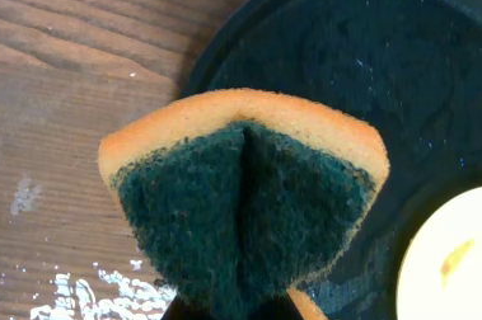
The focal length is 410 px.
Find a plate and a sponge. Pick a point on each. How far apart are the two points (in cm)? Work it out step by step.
Plate: pixel (380, 34), depth ≈ 32.8 cm
Sponge: pixel (246, 172), depth ≈ 7.0 cm
Gap across the image ≈ 14.4 cm
Depth gap = 32.8 - 7.0 = 25.8 cm
Straight-line distance = sqrt(gap across the image^2 + depth gap^2) = sqrt(14.4^2 + 25.8^2) = 29.5 cm
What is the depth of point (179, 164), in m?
0.065
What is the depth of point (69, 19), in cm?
28.3
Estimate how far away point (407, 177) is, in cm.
32.8
